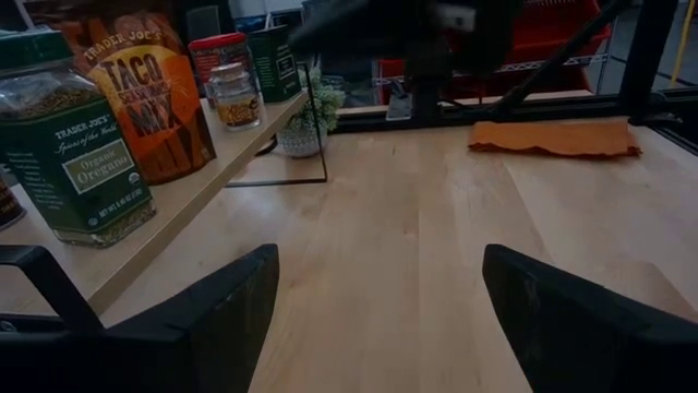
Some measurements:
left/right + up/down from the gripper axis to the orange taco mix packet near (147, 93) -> 14.9 centimeters to the left and 4.2 centimeters up
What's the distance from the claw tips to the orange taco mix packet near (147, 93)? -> 21.5 centimeters
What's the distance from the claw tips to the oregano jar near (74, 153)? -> 16.5 centimeters
